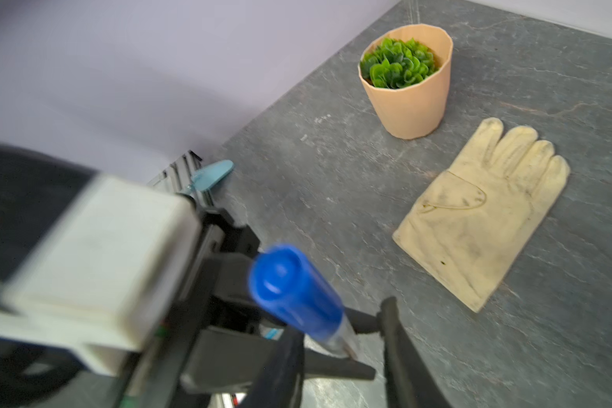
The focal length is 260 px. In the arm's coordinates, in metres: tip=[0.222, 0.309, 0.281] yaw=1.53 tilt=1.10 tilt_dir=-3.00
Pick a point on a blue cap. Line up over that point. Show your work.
Blue cap: at (304, 309)
Spot straight below the gripper: (353, 334)
Gap right in the image ≈ 0.000 m
Gap up in the image ≈ 0.001 m
Image right, in the arm's axes = (cos(yaw), sin(yaw)) = (cos(1.53), sin(1.53)) = (0.041, 0.999)
Image up, in the arm's axes = (-sin(yaw), cos(yaw)) = (-0.999, 0.041)
Move = gap right × image right + gap up × image up = 0.000 × (0.041, 0.999) + 0.001 × (-0.999, 0.041) = (-0.001, 0.000) m
Goal = tip + move = (0.222, 0.309) + (-0.001, 0.000) = (0.221, 0.309) m
Distance to move = √((-0.001)² + 0.000²) = 0.001 m
Lined up before the move (within 0.02 m)? 0.001 < 0.02, so yes
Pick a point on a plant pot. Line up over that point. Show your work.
Plant pot: at (410, 108)
Spot straight below the gripper: (353, 334)
Gap right in the image ≈ 0.046 m
Gap up in the image ≈ 0.281 m
Image right, in the arm's axes = (cos(yaw), sin(yaw)) = (cos(1.53), sin(1.53)) = (0.041, 0.999)
Image up, in the arm's axes = (-sin(yaw), cos(yaw)) = (-0.999, 0.041)
Move = gap right × image right + gap up × image up = 0.046 × (0.041, 0.999) + 0.281 × (-0.999, 0.041) = (-0.279, 0.057) m
Goal = tip + move = (0.222, 0.309) + (-0.279, 0.057) = (-0.057, 0.366) m
Distance to move = √((-0.279)² + 0.057²) = 0.285 m
Lined up before the move (within 0.02 m)? 0.285 ≥ 0.02, so no
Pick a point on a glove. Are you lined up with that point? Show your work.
Glove: at (472, 220)
Spot straight below the gripper: (353, 334)
Gap right in the image ≈ 0.097 m
Gap up in the image ≈ 0.145 m
Image right, in the arm's axes = (cos(yaw), sin(yaw)) = (cos(1.53), sin(1.53)) = (0.041, 0.999)
Image up, in the arm's axes = (-sin(yaw), cos(yaw)) = (-0.999, 0.041)
Move = gap right × image right + gap up × image up = 0.097 × (0.041, 0.999) + 0.145 × (-0.999, 0.041) = (-0.141, 0.103) m
Goal = tip + move = (0.222, 0.309) + (-0.141, 0.103) = (0.081, 0.412) m
Distance to move = √((-0.141)² + 0.103²) = 0.175 m
Lined up (within 0.02 m)? 0.175 ≥ 0.02, so no
